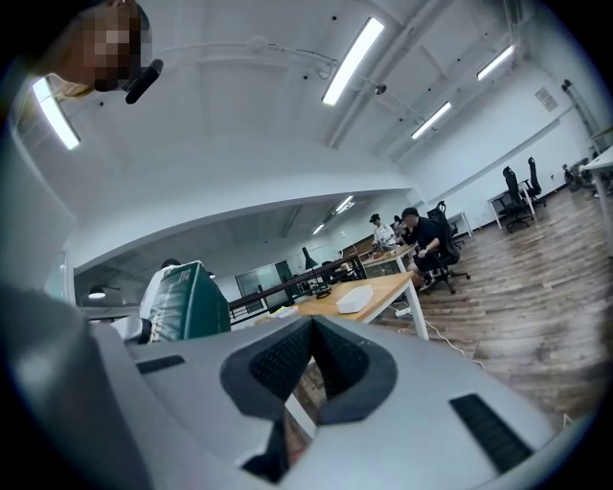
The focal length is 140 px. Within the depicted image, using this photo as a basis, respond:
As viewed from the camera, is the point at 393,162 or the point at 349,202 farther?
the point at 349,202

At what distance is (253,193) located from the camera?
1.939 m

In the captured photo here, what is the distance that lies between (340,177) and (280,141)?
1391mm

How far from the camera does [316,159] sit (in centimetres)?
264.9

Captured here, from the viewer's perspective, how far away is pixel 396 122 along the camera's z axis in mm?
2605

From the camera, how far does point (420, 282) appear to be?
1.928 m

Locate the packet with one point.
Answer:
[187, 301]

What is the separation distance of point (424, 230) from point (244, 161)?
112.77 inches

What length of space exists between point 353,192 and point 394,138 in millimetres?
2290

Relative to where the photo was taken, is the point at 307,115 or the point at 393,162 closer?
the point at 307,115

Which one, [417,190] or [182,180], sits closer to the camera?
[182,180]

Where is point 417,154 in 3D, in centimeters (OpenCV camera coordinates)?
(332.6, -276.8, 347.3)

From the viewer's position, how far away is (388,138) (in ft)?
10.174

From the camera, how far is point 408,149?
3.483 meters

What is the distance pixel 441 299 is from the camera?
137.5cm

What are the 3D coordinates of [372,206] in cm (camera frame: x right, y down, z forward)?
(253.3, -152.2, 555.5)

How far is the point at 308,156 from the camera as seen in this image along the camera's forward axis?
2.600 meters

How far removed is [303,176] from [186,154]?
1.987 meters
